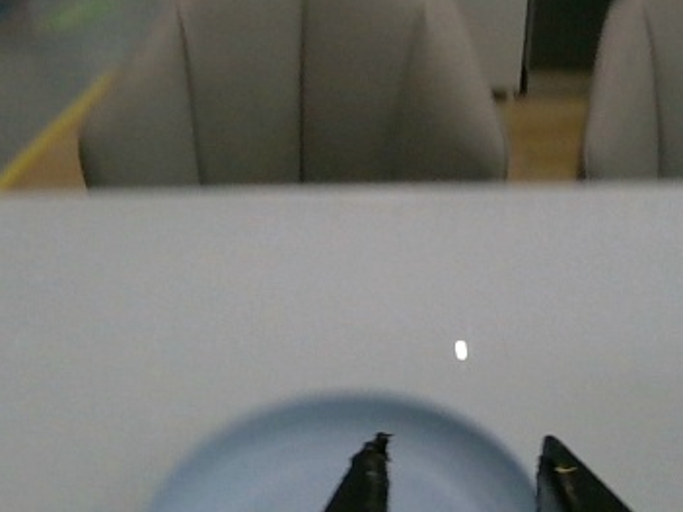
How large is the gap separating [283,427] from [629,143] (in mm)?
575

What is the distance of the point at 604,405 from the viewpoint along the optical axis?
467mm

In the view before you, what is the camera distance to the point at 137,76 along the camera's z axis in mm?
895

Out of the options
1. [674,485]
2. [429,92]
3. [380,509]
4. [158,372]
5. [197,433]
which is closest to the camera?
[380,509]

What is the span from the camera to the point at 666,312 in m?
0.555

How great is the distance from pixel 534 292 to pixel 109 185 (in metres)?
0.510

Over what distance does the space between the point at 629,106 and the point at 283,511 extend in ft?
2.100

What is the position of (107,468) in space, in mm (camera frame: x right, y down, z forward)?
(-131, 119, 437)

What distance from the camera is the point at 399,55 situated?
0.896m

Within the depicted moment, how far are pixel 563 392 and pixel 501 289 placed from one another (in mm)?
126

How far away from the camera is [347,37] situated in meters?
0.912

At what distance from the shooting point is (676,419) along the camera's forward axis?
1.491ft

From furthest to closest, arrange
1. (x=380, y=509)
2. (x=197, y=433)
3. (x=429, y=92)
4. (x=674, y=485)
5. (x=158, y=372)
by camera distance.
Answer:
(x=429, y=92), (x=158, y=372), (x=197, y=433), (x=674, y=485), (x=380, y=509)

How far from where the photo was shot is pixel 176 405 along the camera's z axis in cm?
48.2

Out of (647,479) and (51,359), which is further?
(51,359)

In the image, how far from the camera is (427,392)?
1.588ft

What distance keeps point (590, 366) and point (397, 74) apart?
0.494m

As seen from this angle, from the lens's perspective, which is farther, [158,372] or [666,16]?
[666,16]

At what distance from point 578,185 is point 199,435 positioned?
47.0 cm

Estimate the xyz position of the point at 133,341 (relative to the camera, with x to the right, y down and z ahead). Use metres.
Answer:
(-0.146, 0.060, 0.550)

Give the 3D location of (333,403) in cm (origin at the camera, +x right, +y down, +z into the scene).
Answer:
(-0.4, 8.6, 45.2)

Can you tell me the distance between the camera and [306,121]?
3.113 ft
